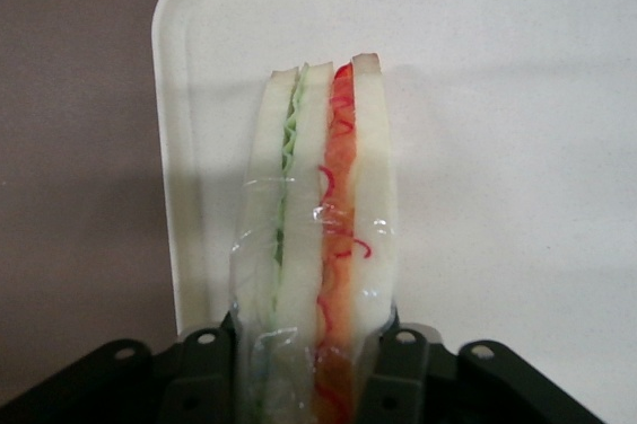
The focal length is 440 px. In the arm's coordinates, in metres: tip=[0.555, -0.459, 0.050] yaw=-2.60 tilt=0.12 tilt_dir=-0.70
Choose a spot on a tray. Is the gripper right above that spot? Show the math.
Tray: at (547, 60)
Going straight down, the gripper lands at: (320, 302)
Gap right in the image ≈ 0.099 m
Gap up in the image ≈ 0.095 m
Image right, in the arm's axes = (cos(yaw), sin(yaw)) = (cos(-2.60), sin(-2.60)) = (-0.857, -0.516)
Image up, in the arm's axes = (-sin(yaw), cos(yaw)) = (0.516, -0.857)
Move = gap right × image right + gap up × image up = 0.099 × (-0.857, -0.516) + 0.095 × (0.516, -0.857) = (-0.036, -0.132) m
Goal = tip + move = (0.555, -0.459) + (-0.036, -0.132) = (0.519, -0.591) m
Distance to move = √((-0.036)² + (-0.132)²) = 0.137 m
Lined up (within 0.02 m)? 0.137 ≥ 0.02, so no
